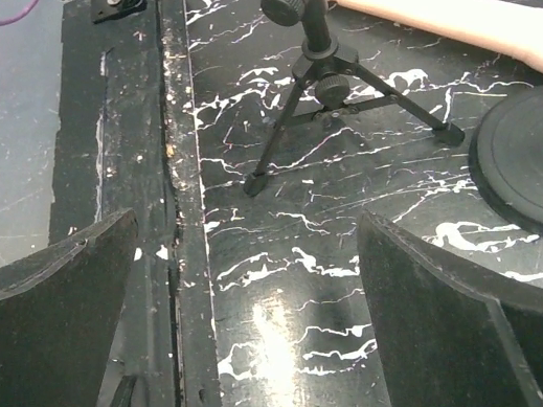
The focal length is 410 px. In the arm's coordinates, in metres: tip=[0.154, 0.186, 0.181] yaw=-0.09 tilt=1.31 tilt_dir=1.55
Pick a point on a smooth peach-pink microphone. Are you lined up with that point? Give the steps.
Smooth peach-pink microphone: pixel (542, 38)
Going straight down, the gripper lands at: (310, 288)
Error right in the image ≈ 0.178 m
Error up in the image ≈ 0.154 m
Image right, in the arm's axes = (cos(yaw), sin(yaw)) = (cos(-0.09), sin(-0.09)) = (0.996, -0.090)
Image up, in the arm's axes = (-sin(yaw), cos(yaw)) = (0.090, 0.996)
Move = error right * image right + error up * image up = 0.178 * (0.996, -0.090) + 0.154 * (0.090, 0.996) = (0.191, 0.137) m
Target = tip + move = (0.154, 0.186) + (0.191, 0.137) = (0.345, 0.323) m
Length of the move = sqrt(0.191^2 + 0.137^2) = 0.235 m
Lined up (within 0.02 m)? 0.235 >= 0.02, so no
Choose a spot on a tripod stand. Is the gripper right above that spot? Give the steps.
Tripod stand: pixel (297, 1)
Going straight down, the gripper lands at: (310, 288)
Error right in the image ≈ 0.024 m (measured parallel to the ground, though from here the point appears left of the landing spot)
Error up in the image ≈ 0.109 m
Image right, in the arm's axes = (cos(yaw), sin(yaw)) = (cos(-0.09), sin(-0.09)) = (0.996, -0.090)
Image up, in the arm's axes = (-sin(yaw), cos(yaw)) = (0.090, 0.996)
Move = error right * image right + error up * image up = 0.024 * (0.996, -0.090) + 0.109 * (0.090, 0.996) = (0.034, 0.106) m
Target = tip + move = (0.154, 0.186) + (0.034, 0.106) = (0.188, 0.292) m
Length of the move = sqrt(0.034^2 + 0.106^2) = 0.111 m
Lined up (within 0.02 m)? 0.111 >= 0.02, so no
